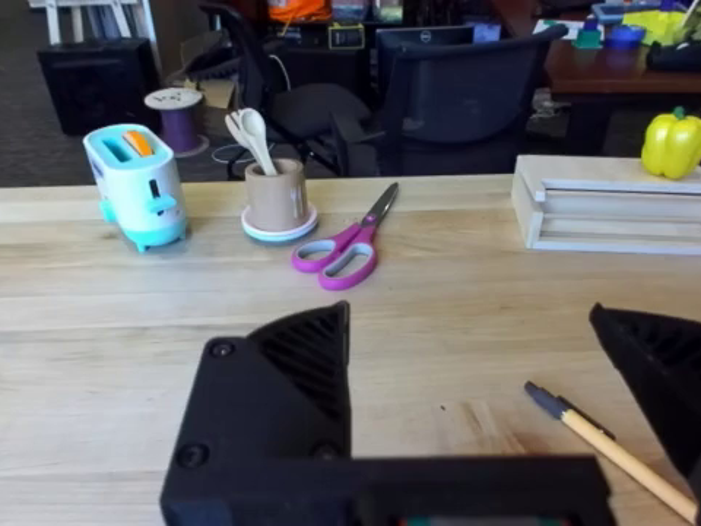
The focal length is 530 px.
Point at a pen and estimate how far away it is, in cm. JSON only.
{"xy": [557, 406], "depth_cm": 34.5}
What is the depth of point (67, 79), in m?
2.901
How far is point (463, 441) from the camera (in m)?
0.334
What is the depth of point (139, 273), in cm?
47.7
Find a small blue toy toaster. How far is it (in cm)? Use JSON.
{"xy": [132, 158], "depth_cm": 49.2}
